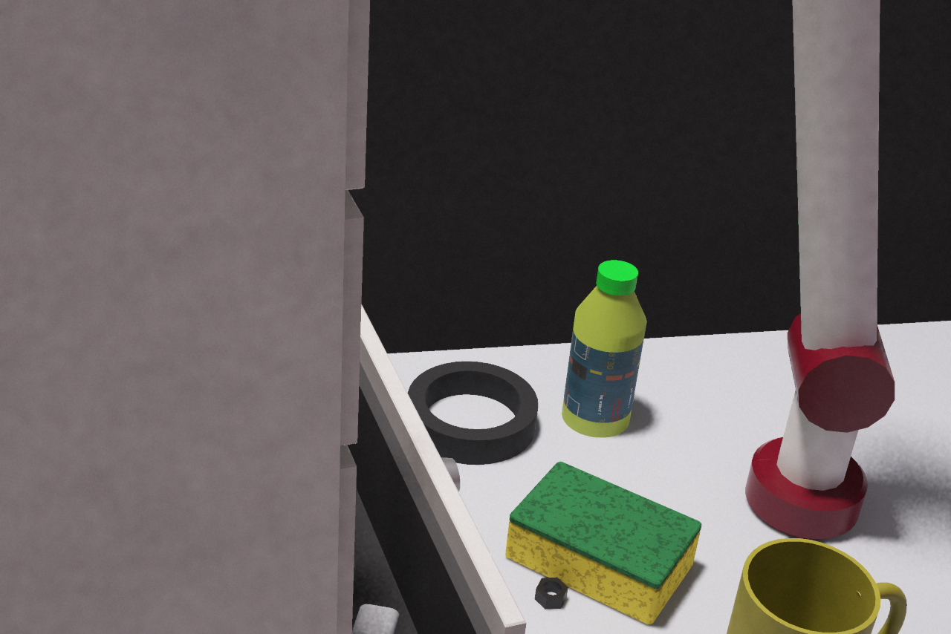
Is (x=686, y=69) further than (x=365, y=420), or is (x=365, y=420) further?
(x=686, y=69)

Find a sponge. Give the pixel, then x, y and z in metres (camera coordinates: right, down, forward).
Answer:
(603,541), at (0.086, 0.151, 0.866)

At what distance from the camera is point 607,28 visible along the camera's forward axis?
1167 mm

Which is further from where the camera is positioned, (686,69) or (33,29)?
(686,69)

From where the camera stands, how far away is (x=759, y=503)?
37.36 inches

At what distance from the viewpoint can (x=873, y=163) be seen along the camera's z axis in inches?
31.67

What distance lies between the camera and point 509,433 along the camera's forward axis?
98.2 centimetres

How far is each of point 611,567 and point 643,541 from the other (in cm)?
3.3

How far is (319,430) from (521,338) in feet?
2.628

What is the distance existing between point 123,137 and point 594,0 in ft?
2.527

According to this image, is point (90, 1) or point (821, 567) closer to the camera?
point (90, 1)

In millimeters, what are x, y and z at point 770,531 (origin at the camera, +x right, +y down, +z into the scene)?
(216, 157, 946)

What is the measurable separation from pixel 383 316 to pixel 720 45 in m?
0.417

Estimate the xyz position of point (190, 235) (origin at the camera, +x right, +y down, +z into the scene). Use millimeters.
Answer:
(-105, -30, 477)

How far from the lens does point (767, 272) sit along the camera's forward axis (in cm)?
135.9

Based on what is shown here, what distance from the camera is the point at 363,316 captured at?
3.008ft

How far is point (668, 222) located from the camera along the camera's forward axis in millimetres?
1298

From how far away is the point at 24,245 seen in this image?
1.496 ft
